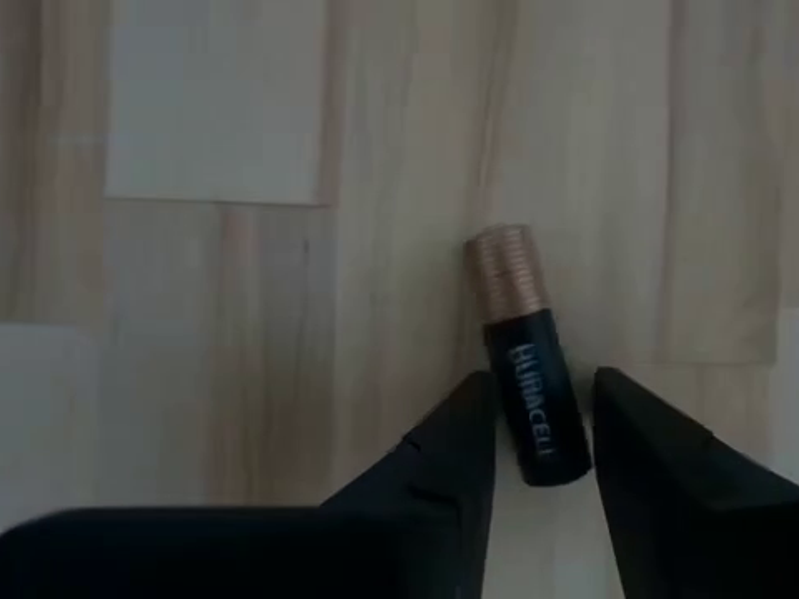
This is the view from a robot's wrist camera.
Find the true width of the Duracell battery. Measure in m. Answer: 0.013
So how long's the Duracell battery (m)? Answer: 0.049
